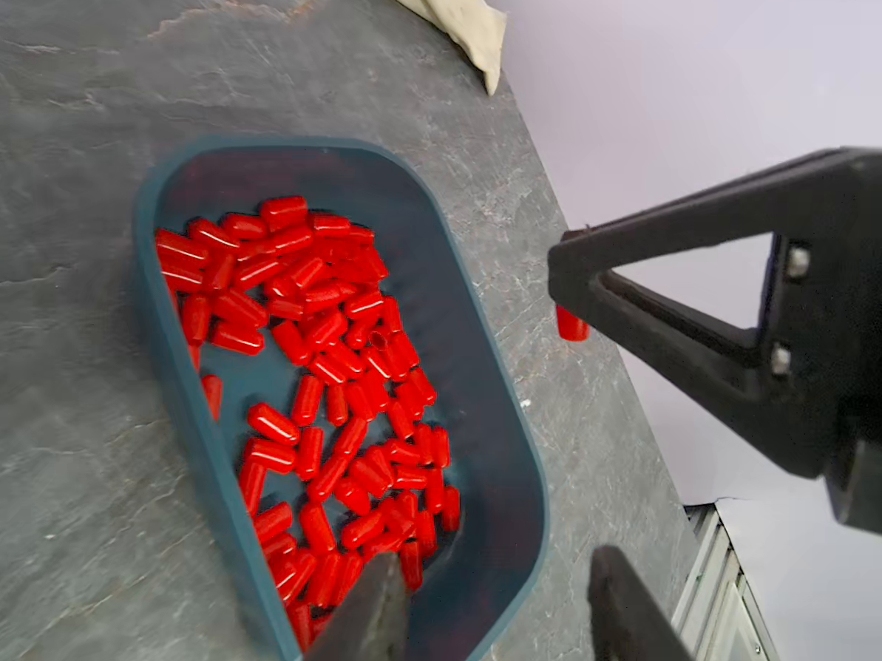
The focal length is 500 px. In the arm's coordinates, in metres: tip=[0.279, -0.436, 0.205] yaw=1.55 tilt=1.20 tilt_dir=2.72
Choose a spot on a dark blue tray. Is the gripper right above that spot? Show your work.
Dark blue tray: at (350, 178)
Where the gripper would land: (168, 607)
Error right in the picture ≈ 0.019 m
Error up in the picture ≈ 0.202 m
Picture right, in the arm's axes = (cos(yaw), sin(yaw)) = (cos(1.55), sin(1.55)) = (0.021, 1.000)
Picture up, in the arm's axes = (-sin(yaw), cos(yaw)) = (-1.000, 0.021)
Move = error right × picture right + error up × picture up = 0.019 × (0.021, 1.000) + 0.202 × (-1.000, 0.021) = (-0.202, 0.023) m
Target = tip + move = (0.279, -0.436) + (-0.202, 0.023) = (0.077, -0.413) m
Distance to move = √((-0.202)² + 0.023²) = 0.203 m
Lined up (within 0.02 m)? 0.203 ≥ 0.02, so no
